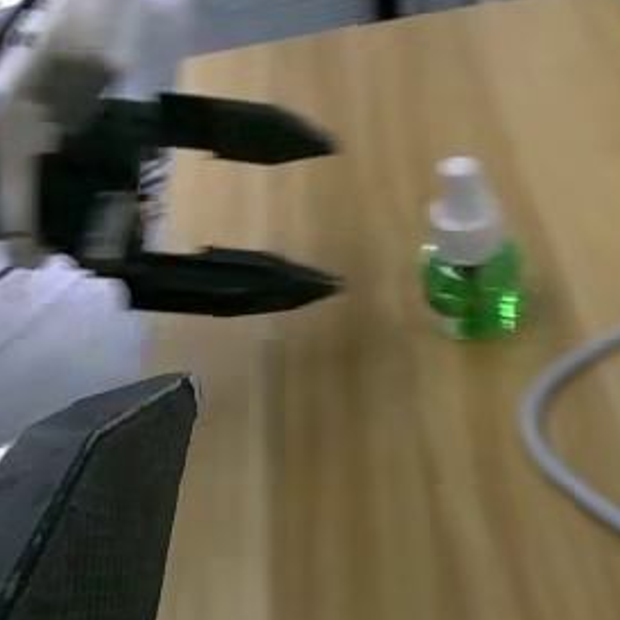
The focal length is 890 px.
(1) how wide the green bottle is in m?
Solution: 0.040
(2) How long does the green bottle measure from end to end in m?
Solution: 0.073
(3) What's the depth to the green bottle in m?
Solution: 0.340
